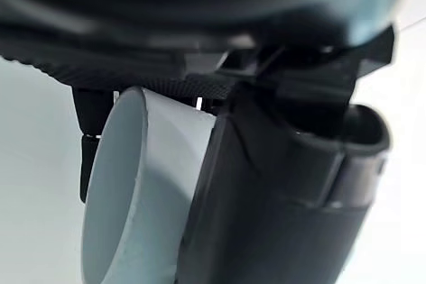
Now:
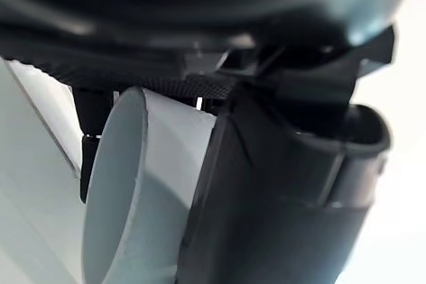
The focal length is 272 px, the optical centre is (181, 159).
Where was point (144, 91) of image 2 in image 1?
on the gripper
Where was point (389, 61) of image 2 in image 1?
on the gripper
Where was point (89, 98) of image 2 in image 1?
on the gripper
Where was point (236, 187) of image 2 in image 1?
on the gripper
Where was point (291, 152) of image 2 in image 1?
on the gripper
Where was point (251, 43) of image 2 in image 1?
on the gripper
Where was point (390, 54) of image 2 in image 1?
on the gripper
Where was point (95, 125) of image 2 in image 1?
on the gripper
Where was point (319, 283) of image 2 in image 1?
on the gripper
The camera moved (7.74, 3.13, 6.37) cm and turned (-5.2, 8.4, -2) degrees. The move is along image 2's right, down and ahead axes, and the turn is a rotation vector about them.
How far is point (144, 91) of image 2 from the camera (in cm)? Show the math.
Same point in image 1: it moves with the camera, so can't triangulate
Estimated depth ~ 10.7 cm
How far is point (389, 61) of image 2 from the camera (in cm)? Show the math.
Same point in image 1: it moves with the camera, so can't triangulate
Estimated depth ~ 5.7 cm
